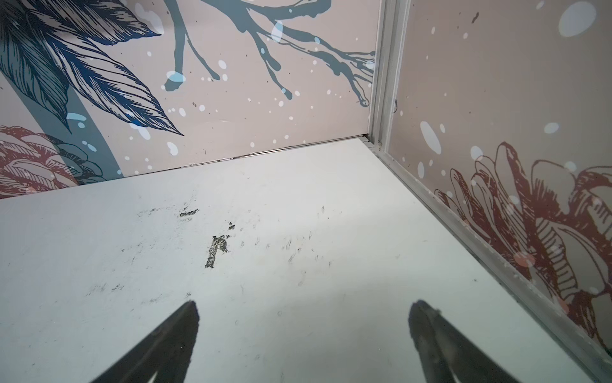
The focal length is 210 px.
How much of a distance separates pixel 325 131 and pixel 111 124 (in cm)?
42.8

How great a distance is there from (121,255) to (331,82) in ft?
1.450

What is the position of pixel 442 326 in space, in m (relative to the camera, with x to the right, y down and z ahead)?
(0.048, 0.046, 0.075)

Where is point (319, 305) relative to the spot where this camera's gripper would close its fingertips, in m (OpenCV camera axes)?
(0.014, 0.055, 0.112)

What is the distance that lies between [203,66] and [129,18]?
0.117 meters

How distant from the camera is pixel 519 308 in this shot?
0.629 ft

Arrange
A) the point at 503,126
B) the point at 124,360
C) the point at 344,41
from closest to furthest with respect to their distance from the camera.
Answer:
the point at 124,360 → the point at 503,126 → the point at 344,41

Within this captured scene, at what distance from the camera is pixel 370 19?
0.401 meters

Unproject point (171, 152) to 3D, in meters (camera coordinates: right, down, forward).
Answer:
(-0.284, -0.072, 0.454)

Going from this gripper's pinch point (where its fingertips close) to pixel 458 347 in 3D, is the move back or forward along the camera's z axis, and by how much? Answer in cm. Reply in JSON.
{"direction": "back", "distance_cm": 2.7}

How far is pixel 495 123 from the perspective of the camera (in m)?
0.258

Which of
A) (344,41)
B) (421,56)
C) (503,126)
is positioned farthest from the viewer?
(344,41)

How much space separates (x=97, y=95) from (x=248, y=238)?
0.385 meters

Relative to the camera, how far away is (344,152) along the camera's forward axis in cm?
43.1

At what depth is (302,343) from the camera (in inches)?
7.19

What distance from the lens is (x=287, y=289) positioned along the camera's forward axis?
22.1 centimetres

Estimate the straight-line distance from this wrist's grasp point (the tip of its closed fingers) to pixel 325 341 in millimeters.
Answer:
115

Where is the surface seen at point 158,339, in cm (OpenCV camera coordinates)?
(-4.8, 4.6, 7.0)

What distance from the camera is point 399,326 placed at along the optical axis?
0.188 m

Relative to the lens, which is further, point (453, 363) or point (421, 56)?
point (421, 56)

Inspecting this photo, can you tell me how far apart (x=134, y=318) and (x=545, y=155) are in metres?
0.436

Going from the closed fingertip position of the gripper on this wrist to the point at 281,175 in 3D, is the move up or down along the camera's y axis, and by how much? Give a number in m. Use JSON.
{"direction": "up", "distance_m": 0.072}

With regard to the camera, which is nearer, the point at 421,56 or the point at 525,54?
the point at 525,54

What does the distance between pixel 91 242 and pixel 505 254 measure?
54.9 cm

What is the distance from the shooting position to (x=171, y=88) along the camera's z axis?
1.318ft

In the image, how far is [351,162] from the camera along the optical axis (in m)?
0.401
